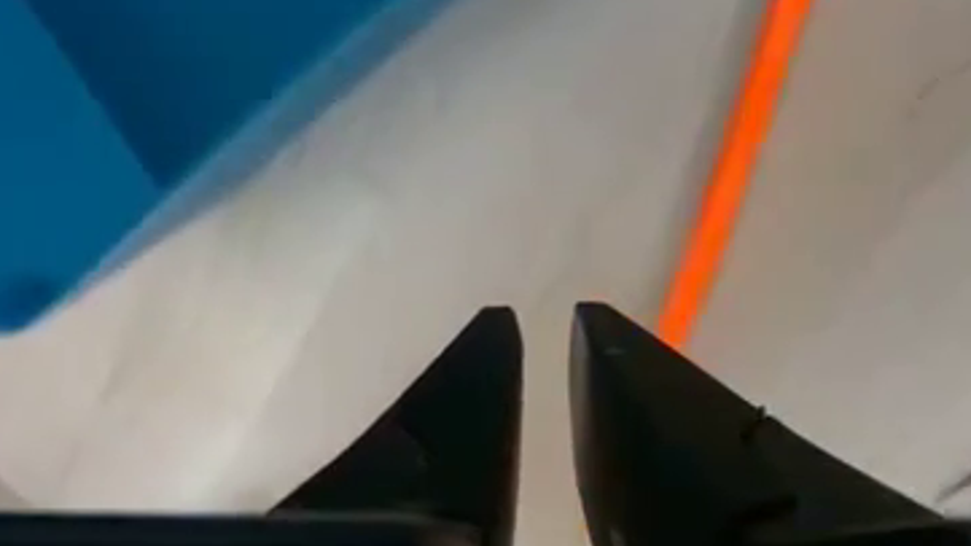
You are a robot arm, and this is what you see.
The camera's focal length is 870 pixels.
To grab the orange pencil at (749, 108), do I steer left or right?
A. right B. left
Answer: A. right
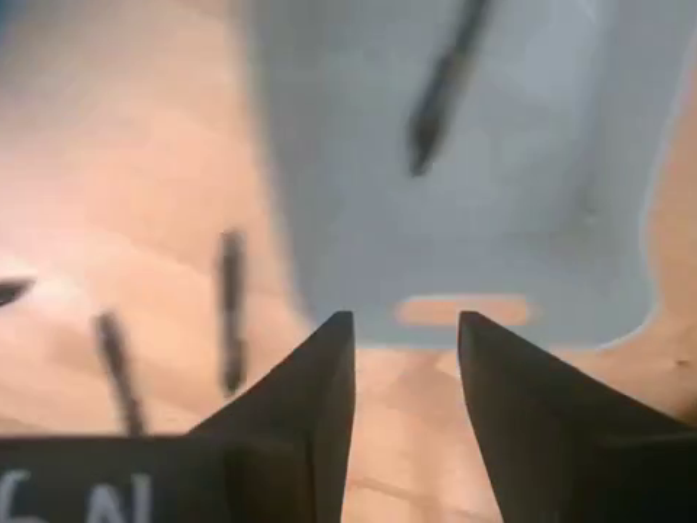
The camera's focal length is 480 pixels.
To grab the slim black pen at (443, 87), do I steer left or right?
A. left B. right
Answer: B. right
